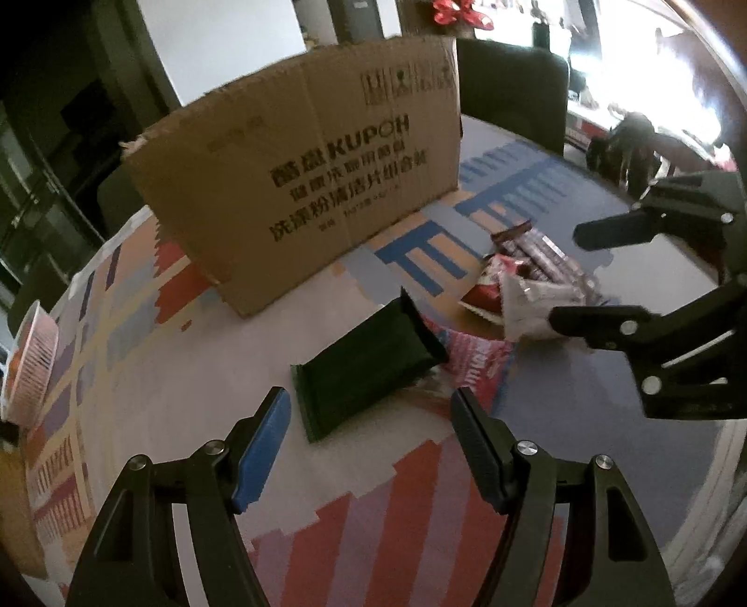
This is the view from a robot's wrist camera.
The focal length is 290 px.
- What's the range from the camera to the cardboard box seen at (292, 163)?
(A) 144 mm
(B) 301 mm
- A
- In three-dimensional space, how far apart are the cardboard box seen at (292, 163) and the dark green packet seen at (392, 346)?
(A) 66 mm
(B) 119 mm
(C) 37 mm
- B
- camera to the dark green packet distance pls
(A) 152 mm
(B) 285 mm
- A
